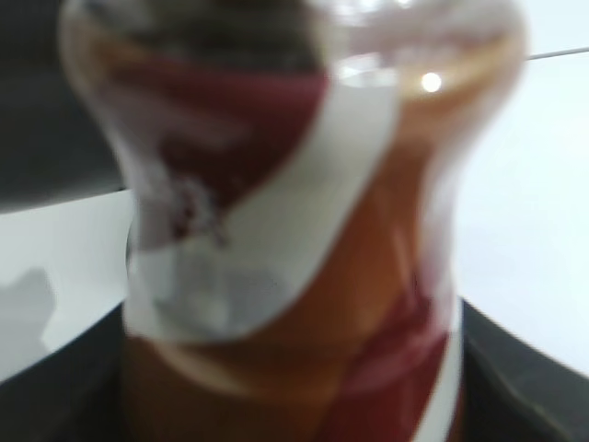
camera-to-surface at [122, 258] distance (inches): 9.5
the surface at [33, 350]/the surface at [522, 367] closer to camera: surface at [522, 367]
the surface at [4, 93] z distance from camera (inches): 4.8
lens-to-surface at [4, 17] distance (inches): 4.6
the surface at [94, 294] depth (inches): 8.4
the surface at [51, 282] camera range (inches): 7.5
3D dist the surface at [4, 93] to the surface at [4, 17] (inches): 0.8
